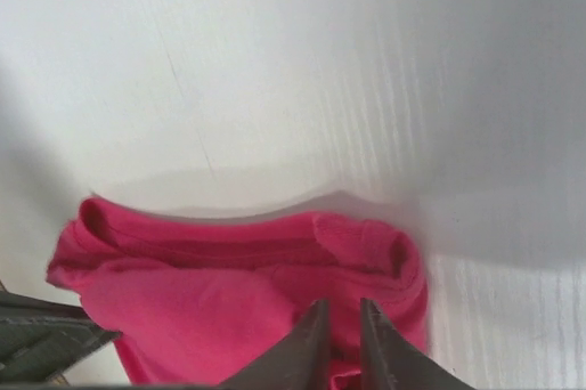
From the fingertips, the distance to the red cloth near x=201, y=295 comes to 8 cm.
